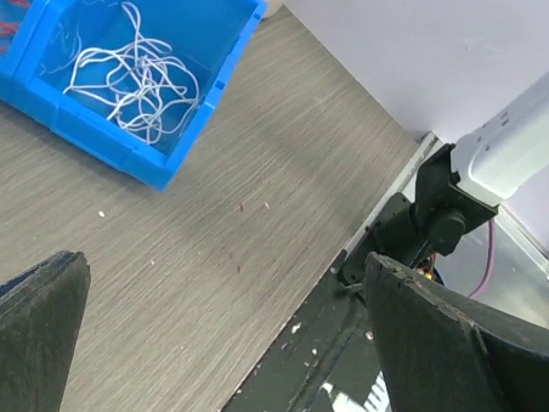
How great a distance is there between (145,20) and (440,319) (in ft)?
1.778

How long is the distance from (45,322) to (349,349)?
0.414 m

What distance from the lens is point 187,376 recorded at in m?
0.381

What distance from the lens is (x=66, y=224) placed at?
38.6 centimetres

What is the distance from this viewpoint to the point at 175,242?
1.438 feet

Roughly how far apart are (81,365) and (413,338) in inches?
11.79

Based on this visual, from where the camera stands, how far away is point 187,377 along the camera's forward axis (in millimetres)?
380

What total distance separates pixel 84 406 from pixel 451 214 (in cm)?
37.1

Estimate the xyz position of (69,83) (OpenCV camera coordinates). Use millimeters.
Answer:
(-201, -121, 452)

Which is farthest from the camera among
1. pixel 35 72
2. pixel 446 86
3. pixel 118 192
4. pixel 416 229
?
pixel 446 86

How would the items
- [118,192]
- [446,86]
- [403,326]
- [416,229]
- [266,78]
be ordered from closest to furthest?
[403,326] < [118,192] < [416,229] < [266,78] < [446,86]

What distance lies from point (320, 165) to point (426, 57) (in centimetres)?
29.9

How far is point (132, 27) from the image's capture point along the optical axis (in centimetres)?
54.2

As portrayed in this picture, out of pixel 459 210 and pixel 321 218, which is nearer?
pixel 459 210

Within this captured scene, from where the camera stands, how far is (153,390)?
0.360 meters

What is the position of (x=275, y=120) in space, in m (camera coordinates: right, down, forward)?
(0.000, -0.109, 0.613)

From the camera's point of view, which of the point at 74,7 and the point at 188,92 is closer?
the point at 74,7

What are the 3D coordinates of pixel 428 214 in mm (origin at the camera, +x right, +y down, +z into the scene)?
(158, 9, 506)

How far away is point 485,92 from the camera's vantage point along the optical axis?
75.8 cm

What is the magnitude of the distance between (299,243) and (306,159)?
0.128 m

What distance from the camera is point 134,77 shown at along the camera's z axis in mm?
467

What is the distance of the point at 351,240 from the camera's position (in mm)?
577

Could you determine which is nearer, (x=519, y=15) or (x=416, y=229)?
(x=416, y=229)
